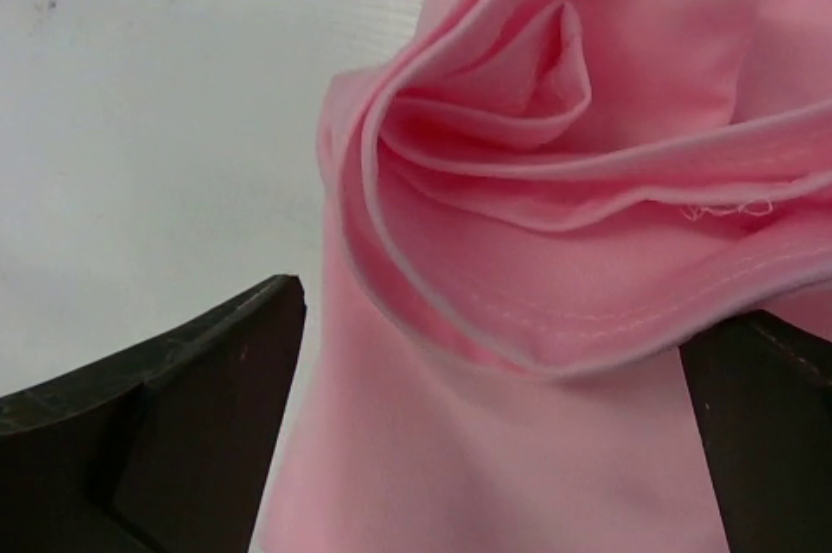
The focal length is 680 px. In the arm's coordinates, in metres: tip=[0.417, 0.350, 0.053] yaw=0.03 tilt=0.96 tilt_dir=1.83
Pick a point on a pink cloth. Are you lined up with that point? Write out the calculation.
Pink cloth: pixel (647, 128)
Where the gripper would land if it went straight down: (485, 291)
Error right in the image ≈ 0.034 m
Error up in the image ≈ 0.035 m
Image right, in the arm's axes = (cos(yaw), sin(yaw)) = (cos(0.03), sin(0.03)) = (1.000, 0.030)
Image up, in the arm's axes = (-sin(yaw), cos(yaw)) = (-0.030, 1.000)
Move = error right * image right + error up * image up = 0.034 * (1.000, 0.030) + 0.035 * (-0.030, 1.000) = (0.033, 0.036) m
New position = tip + move = (0.417, 0.350) + (0.033, 0.036) = (0.450, 0.386) m
Distance to move = sqrt(0.033^2 + 0.036^2) = 0.049 m
Lined up (within 0.02 m)? 0.049 >= 0.02, so no
